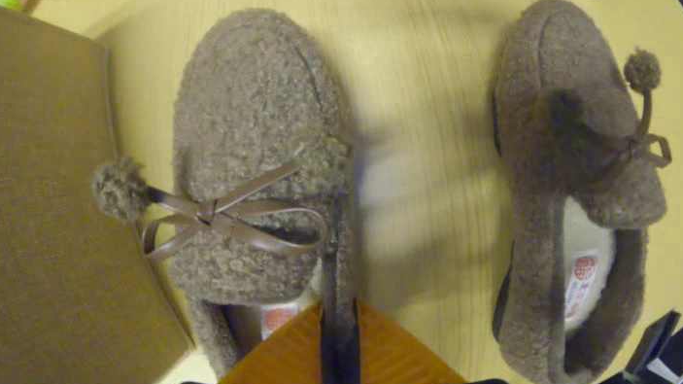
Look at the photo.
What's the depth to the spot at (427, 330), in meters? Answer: about 0.183 m
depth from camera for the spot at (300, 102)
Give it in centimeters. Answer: about 12.8 cm
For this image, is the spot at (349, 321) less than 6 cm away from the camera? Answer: no
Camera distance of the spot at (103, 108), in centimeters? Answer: about 17.3 cm
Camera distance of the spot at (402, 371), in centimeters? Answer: about 8.5 cm
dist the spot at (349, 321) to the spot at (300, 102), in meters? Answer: about 0.109 m
